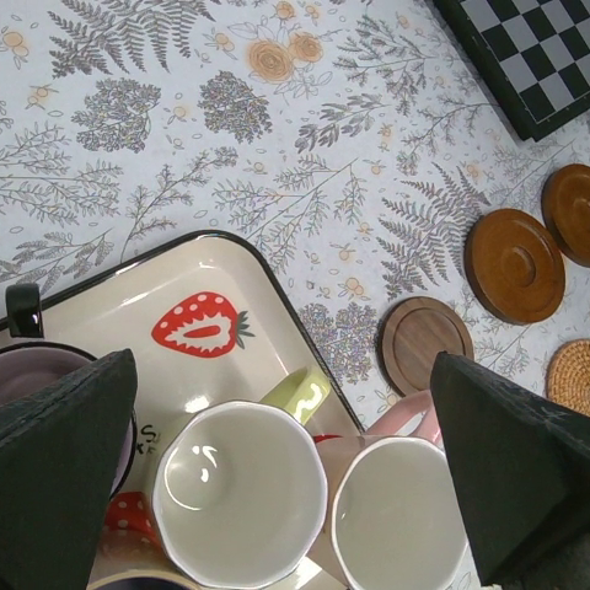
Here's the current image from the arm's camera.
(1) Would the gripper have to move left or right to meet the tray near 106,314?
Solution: Left.
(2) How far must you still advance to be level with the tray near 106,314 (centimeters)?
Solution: 13.3 cm.
